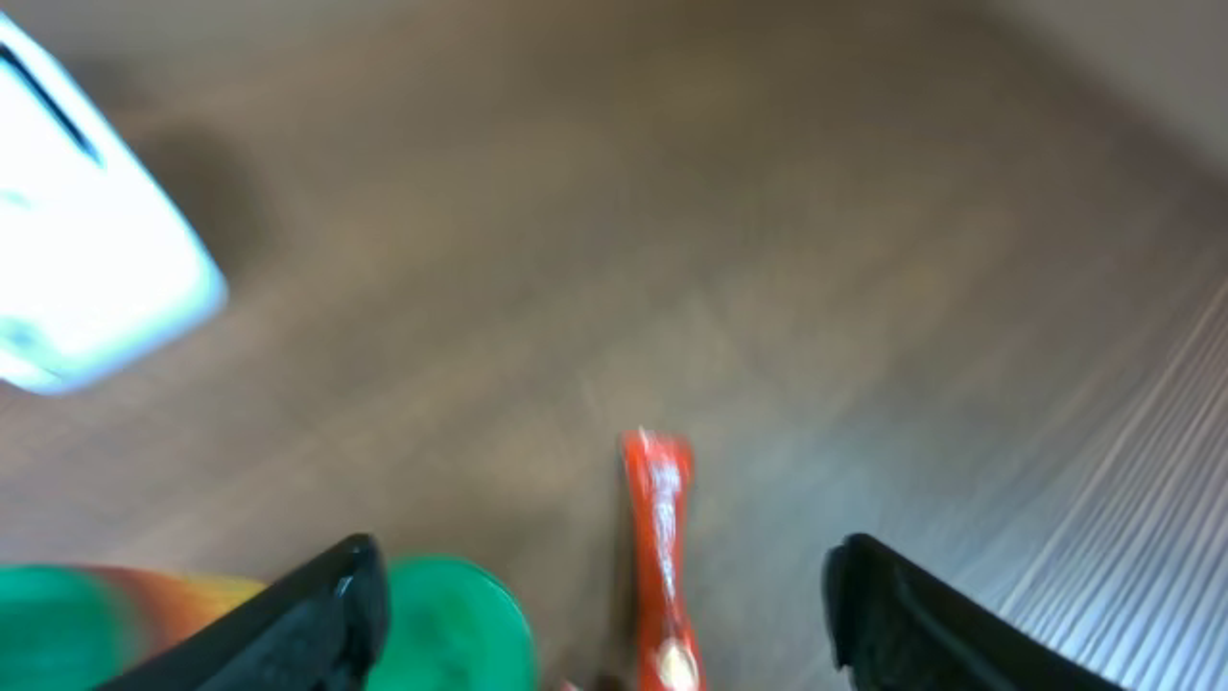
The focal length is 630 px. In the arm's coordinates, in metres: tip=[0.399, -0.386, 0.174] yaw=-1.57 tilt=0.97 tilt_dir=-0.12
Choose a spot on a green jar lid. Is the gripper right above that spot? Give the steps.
Green jar lid: at (457, 624)
Spot straight below the gripper: (533, 644)
Error right in the image ≈ -0.027 m
Error up in the image ≈ -0.001 m
Image right, in the arm's axes = (cos(yaw), sin(yaw)) = (cos(-1.57), sin(-1.57)) = (0.001, -1.000)
Image up, in the arm's axes = (-sin(yaw), cos(yaw)) = (1.000, 0.001)
Move = error right * image right + error up * image up = -0.027 * (0.001, -1.000) + (-0.001) * (1.000, 0.001) = (-0.001, 0.027) m
New position = tip + move = (0.399, -0.386) + (-0.001, 0.027) = (0.398, -0.359) m
Distance to move = sqrt((-0.001)^2 + 0.027^2) = 0.027 m
Lined up (within 0.02 m)? 0.027 >= 0.02, so no
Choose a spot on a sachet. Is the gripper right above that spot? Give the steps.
Sachet: at (655, 557)
Spot straight below the gripper: (533, 644)
Error right in the image ≈ 0.050 m
Error up in the image ≈ 0.036 m
Image right, in the arm's axes = (cos(yaw), sin(yaw)) = (cos(-1.57), sin(-1.57)) = (0.001, -1.000)
Image up, in the arm's axes = (-sin(yaw), cos(yaw)) = (1.000, 0.001)
Move = error right * image right + error up * image up = 0.050 * (0.001, -1.000) + 0.036 * (1.000, 0.001) = (0.036, -0.050) m
New position = tip + move = (0.399, -0.386) + (0.036, -0.050) = (0.435, -0.436) m
Distance to move = sqrt(0.036^2 + (-0.050)^2) = 0.062 m
Lined up (within 0.02 m)? 0.062 >= 0.02, so no
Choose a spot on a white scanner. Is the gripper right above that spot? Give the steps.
White scanner: at (87, 250)
Spot straight below the gripper: (533, 644)
Error right in the image ≈ -0.189 m
Error up in the image ≈ 0.132 m
Image right, in the arm's axes = (cos(yaw), sin(yaw)) = (cos(-1.57), sin(-1.57)) = (0.001, -1.000)
Image up, in the arm's axes = (-sin(yaw), cos(yaw)) = (1.000, 0.001)
Move = error right * image right + error up * image up = -0.189 * (0.001, -1.000) + 0.132 * (1.000, 0.001) = (0.132, 0.189) m
New position = tip + move = (0.399, -0.386) + (0.132, 0.189) = (0.531, -0.197) m
Distance to move = sqrt(0.132^2 + 0.189^2) = 0.231 m
Lined up (within 0.02 m)? 0.231 >= 0.02, so no
